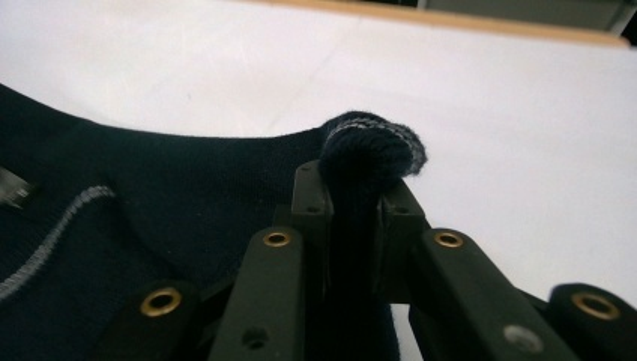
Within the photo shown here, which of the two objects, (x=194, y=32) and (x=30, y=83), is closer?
(x=30, y=83)

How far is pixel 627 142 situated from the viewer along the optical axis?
221mm

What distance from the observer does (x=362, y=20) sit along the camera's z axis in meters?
0.37

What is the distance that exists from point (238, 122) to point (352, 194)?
17.1 centimetres

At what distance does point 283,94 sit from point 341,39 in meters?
0.11

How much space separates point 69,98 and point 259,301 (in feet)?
0.99

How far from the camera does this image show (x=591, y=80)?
273mm

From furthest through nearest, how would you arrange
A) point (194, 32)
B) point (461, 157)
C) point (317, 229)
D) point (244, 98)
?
point (194, 32)
point (244, 98)
point (461, 157)
point (317, 229)

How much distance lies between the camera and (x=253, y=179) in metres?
0.17

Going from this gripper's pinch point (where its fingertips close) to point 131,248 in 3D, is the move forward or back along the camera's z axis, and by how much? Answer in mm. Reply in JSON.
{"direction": "forward", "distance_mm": 41}

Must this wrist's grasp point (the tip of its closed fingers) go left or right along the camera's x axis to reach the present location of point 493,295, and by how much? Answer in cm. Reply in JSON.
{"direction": "right", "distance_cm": 2.1}

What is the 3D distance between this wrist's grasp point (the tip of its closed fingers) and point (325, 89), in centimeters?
18.1

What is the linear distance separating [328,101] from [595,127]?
0.20 metres

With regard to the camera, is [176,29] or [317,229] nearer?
[317,229]

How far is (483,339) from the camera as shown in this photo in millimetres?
47

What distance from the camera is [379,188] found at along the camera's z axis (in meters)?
0.09

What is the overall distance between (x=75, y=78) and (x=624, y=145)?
435 mm

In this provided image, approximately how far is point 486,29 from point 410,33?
0.11 m

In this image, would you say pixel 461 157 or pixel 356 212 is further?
pixel 461 157

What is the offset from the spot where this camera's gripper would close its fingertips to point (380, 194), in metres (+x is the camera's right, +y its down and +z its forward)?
(0.009, -0.002, -0.022)

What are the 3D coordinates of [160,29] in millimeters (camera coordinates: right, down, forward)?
(-179, -171, 367)

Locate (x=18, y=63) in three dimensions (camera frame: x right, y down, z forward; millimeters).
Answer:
(-288, -112, 313)

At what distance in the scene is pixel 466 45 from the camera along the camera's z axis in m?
0.32

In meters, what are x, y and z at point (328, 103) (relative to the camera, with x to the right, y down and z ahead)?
(0.008, -0.061, 0.259)

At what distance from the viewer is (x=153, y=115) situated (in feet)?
0.83

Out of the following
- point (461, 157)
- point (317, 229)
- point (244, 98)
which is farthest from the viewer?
point (244, 98)

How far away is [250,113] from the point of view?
252 millimetres
